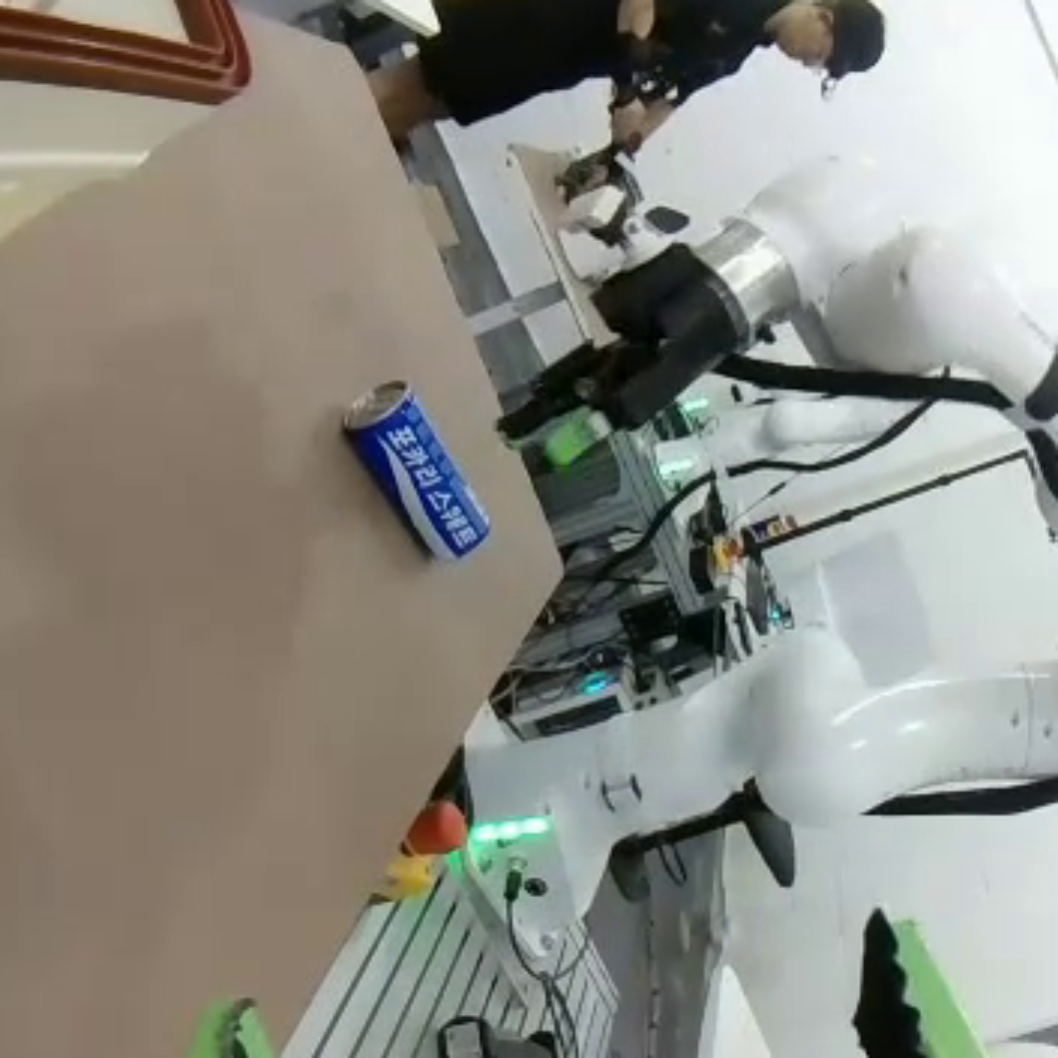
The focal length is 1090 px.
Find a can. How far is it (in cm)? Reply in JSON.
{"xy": [391, 430], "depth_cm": 71.8}
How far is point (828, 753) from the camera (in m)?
0.902
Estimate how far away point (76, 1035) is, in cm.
36.2
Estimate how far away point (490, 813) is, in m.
1.024
